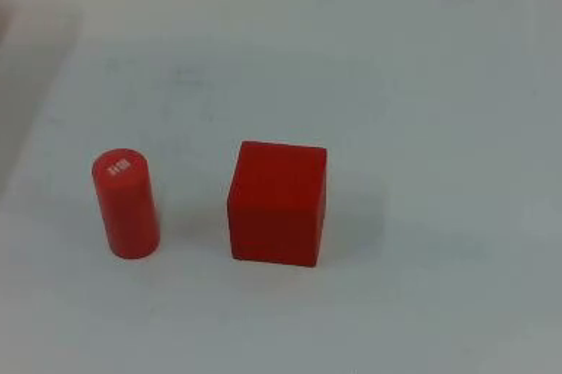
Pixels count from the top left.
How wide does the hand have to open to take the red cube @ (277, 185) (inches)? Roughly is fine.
My estimate is 2 in.
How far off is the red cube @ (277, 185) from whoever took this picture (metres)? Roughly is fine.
I'd say 0.46 m.
